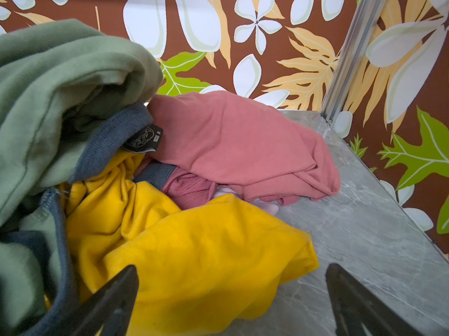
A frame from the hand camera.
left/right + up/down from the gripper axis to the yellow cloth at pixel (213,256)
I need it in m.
left by 0.011 m, down by 0.025 m
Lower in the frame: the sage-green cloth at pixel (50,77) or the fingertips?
the fingertips
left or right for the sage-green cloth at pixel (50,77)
left
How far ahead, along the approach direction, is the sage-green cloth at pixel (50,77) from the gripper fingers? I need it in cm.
3.3 cm
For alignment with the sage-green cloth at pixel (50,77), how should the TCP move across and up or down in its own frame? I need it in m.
left by 0.080 m, up by 0.083 m
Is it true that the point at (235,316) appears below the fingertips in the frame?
yes
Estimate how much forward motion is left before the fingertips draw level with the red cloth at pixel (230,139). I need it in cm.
15.7 cm
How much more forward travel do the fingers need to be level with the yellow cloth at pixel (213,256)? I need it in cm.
3.2 cm
